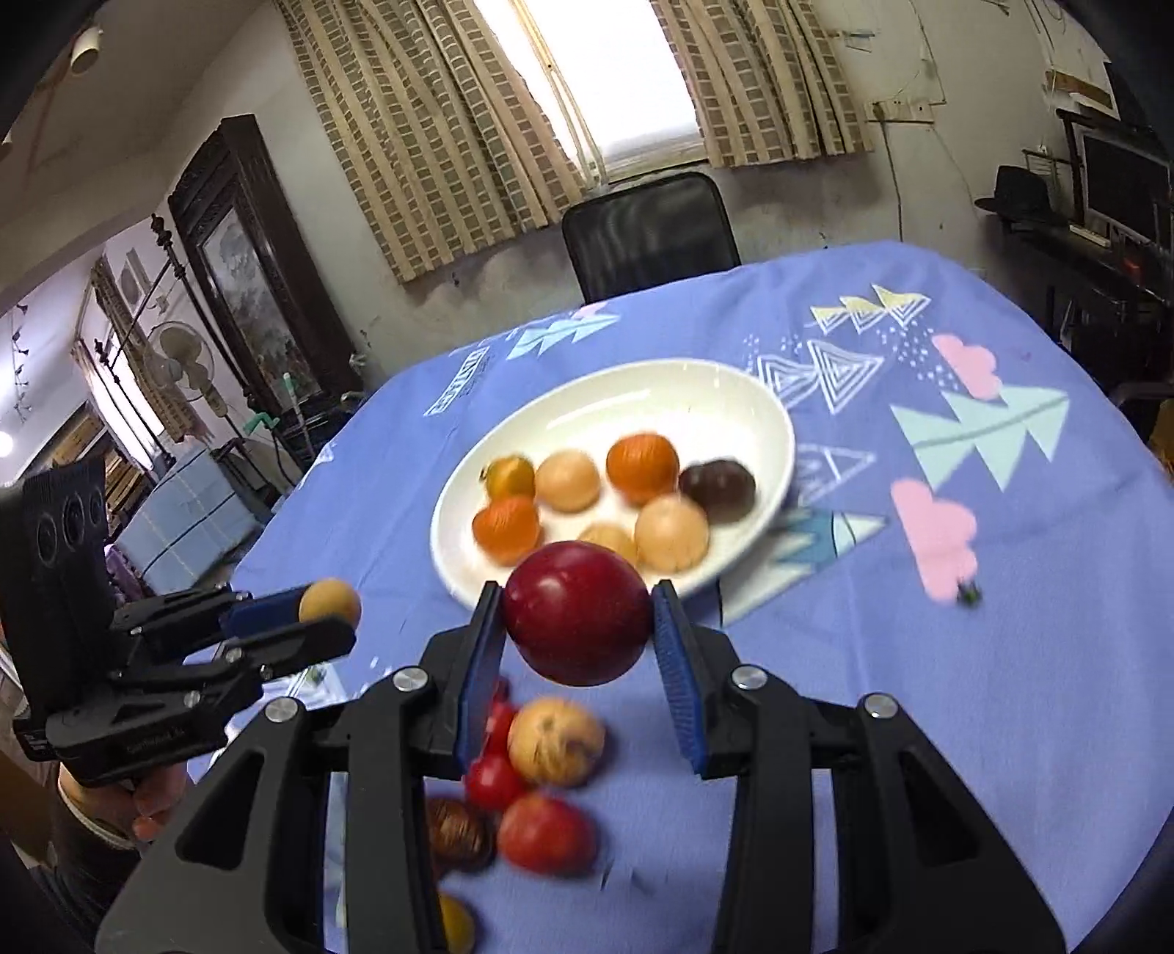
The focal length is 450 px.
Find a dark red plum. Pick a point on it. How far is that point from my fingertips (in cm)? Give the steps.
Where the fingertips would meet: at (585, 603), depth ≈ 12.9 cm
Dark red plum: at (577, 622), depth ≈ 10.2 cm
Forward = object depth - fingertip depth = 10.2 - 12.9 = -2.7 cm
Right of the fingertips ≈ -0.2 cm
Down from the fingertips ≈ -0.3 cm
Total distance = sqrt(forward^2 + right^2 + down^2) = sqrt((-2.7)^2 + (-0.2)^2 + (-0.3)^2) = 2.7 cm
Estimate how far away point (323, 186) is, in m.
1.16
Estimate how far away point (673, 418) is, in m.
0.35
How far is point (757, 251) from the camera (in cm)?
117.8
